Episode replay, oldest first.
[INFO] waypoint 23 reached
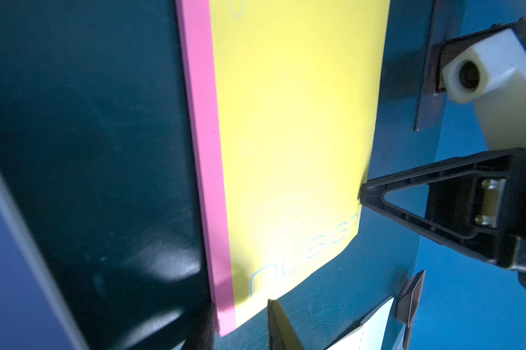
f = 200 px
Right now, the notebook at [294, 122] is 3.3 in from the gripper tips.
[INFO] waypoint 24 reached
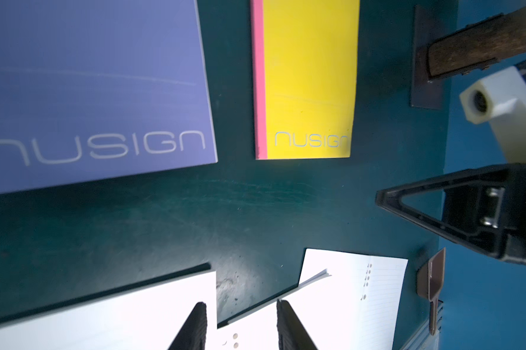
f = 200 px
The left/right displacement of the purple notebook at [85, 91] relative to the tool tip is 3.7 in left.
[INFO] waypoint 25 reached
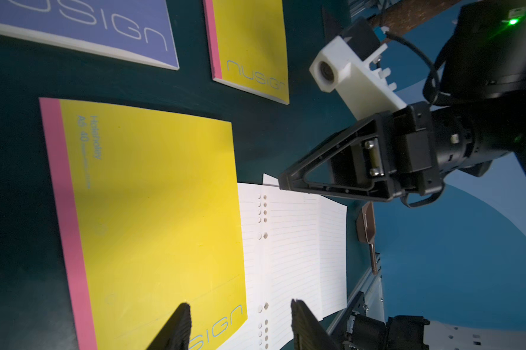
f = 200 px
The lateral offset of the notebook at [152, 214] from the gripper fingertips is 2.9 in left.
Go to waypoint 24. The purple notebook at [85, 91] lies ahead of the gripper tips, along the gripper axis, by 2.7 in.
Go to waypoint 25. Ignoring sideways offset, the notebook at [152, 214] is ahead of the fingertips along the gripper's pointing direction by 2.9 in.
